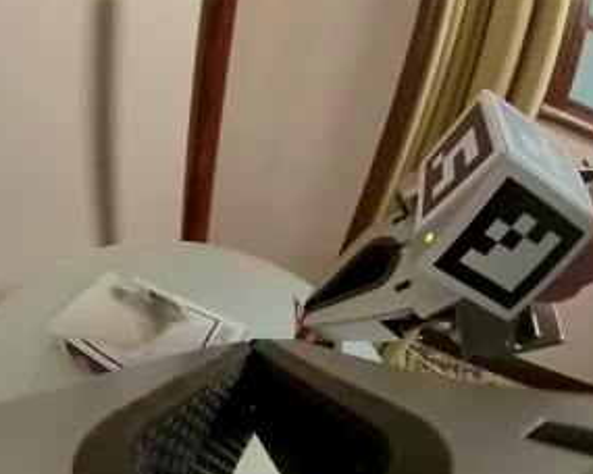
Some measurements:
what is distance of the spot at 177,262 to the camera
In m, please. 0.454 m
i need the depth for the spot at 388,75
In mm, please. 664 mm
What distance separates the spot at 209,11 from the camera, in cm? 41.6 cm
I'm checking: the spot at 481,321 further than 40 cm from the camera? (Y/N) N
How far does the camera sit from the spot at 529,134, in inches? 5.3 in
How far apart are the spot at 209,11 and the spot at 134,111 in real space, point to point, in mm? 379 mm
